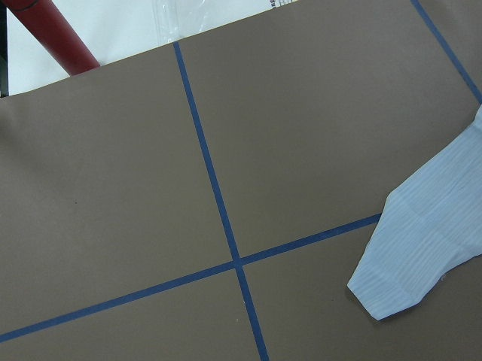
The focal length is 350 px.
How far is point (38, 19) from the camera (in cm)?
59.4
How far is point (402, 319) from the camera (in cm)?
41.7
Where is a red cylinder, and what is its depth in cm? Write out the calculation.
Position in the image: (39, 15)
Edge pixels: (40, 42), (65, 19)
Apparent size = sqrt((65 - 40)^2 + (42 - 19)^2) = 34 px
True size: about 6.1 cm
Distance from the camera = focal length * true size / apparent size = 350 * 6.1 / 34 = 62.8 cm
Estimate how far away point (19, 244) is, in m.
0.52
